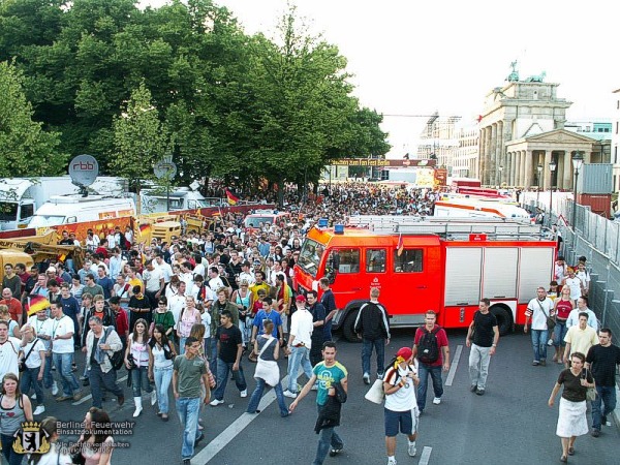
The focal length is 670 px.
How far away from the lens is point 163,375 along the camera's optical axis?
9.80 meters

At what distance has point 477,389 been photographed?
1176 cm

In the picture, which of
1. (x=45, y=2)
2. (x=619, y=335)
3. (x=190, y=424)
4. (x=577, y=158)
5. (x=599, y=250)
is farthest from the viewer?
(x=45, y=2)

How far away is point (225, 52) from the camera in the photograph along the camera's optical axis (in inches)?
1861

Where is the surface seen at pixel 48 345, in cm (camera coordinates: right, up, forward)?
(-421, -182, 1080)

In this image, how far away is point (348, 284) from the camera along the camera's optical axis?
15.0 m

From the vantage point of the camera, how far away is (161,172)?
37500 mm

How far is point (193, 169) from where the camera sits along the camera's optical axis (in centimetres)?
4800

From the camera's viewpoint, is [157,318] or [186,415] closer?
[186,415]

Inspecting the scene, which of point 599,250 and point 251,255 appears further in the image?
point 599,250

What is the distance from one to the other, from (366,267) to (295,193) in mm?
49301

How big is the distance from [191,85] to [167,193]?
1207 centimetres

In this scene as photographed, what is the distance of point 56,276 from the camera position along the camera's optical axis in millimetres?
14453

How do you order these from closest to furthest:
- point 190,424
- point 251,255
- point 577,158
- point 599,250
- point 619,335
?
point 190,424, point 619,335, point 251,255, point 599,250, point 577,158

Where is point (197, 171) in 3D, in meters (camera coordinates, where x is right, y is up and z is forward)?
(-8.07, 4.43, 48.34)

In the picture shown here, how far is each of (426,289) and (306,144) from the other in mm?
29489

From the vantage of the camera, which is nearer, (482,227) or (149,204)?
(482,227)

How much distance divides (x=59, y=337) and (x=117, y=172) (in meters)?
31.9

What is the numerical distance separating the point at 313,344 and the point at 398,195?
170 feet

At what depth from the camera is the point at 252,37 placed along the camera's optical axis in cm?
4972

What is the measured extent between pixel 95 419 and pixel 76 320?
271 inches

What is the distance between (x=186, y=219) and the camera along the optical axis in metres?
30.7

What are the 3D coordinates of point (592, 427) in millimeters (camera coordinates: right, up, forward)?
(4367, -3010, 10375)
